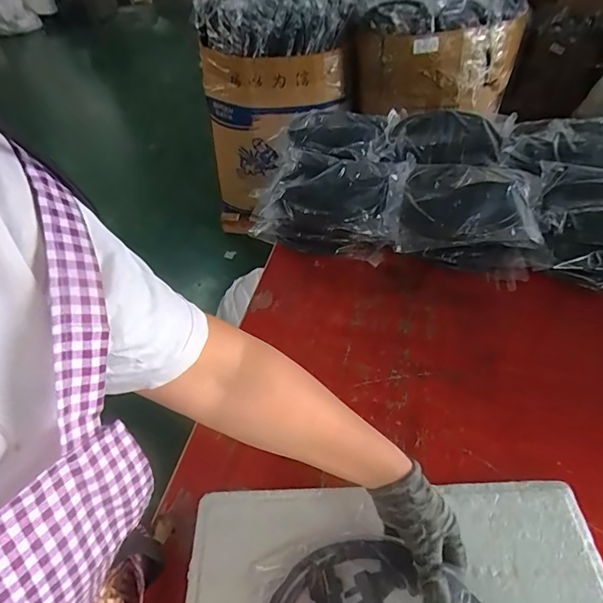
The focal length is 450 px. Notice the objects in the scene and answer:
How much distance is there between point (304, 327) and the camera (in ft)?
2.625

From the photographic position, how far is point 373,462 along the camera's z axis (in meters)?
0.418

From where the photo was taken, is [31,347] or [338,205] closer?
[31,347]

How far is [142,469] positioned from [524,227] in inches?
30.54

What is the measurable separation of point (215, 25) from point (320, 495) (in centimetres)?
167.8

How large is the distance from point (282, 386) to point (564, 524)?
14.24 inches

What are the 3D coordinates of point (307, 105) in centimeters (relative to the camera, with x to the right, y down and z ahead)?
(2.3, -71.5, 164.1)

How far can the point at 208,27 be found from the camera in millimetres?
1644

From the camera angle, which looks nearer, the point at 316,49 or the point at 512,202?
the point at 512,202

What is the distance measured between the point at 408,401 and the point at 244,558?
0.328 m

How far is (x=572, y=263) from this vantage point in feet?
2.684

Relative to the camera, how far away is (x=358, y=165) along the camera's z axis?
3.210 ft

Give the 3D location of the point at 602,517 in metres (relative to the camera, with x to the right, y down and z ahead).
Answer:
(0.369, 0.265, 0.551)

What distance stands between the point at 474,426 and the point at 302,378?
371 millimetres

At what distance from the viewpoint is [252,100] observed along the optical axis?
1.648 meters

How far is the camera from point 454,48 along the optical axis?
1.571 m

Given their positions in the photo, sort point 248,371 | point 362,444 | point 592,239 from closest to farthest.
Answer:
point 248,371 < point 362,444 < point 592,239

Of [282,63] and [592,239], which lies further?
[282,63]

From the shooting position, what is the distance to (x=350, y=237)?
2.908 ft

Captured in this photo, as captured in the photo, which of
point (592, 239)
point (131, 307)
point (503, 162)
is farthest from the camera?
point (503, 162)

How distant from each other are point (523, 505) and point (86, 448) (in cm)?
48.0

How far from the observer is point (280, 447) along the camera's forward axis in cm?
40.2

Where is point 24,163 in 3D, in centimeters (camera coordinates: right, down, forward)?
(-13.5, -6.7, 21.9)
